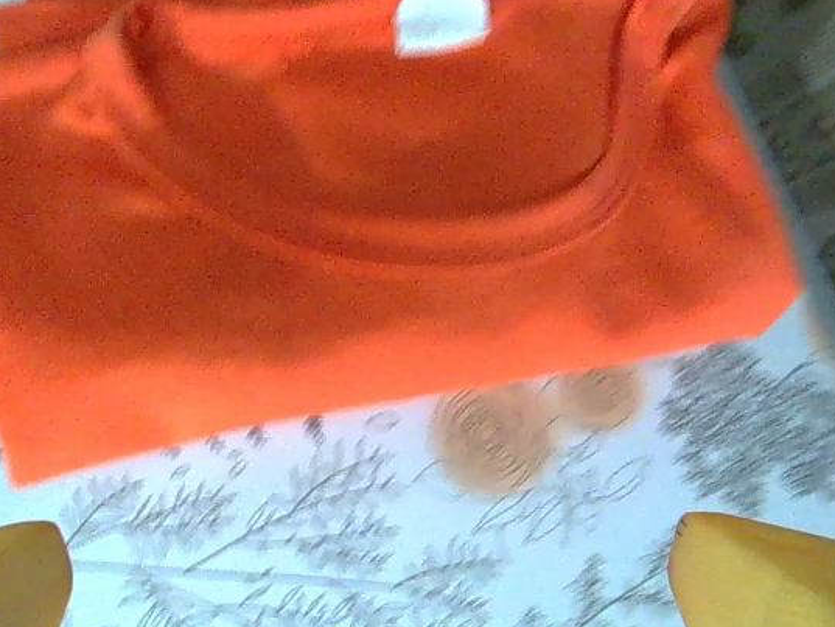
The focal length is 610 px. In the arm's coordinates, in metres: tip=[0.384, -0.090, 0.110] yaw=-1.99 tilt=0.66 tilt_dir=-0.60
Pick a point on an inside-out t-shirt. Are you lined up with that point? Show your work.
Inside-out t-shirt: at (359, 210)
Spot straight below the gripper: (325, 500)
Gap right in the image ≈ 0.007 m
Gap up in the image ≈ 0.078 m
Image right, in the arm's axes = (cos(yaw), sin(yaw)) = (cos(-1.99), sin(-1.99)) = (-0.407, -0.913)
Image up, in the arm's axes = (-sin(yaw), cos(yaw)) = (0.913, -0.407)
Move = gap right × image right + gap up × image up = 0.007 × (-0.407, -0.913) + 0.078 × (0.913, -0.407) = (0.068, -0.038) m
Target = tip + move = (0.384, -0.090) + (0.068, -0.038) = (0.452, -0.128) m
Distance to move = √(0.068² + (-0.038)²) = 0.078 m
Lined up (within 0.02 m)? 0.078 ≥ 0.02, so no
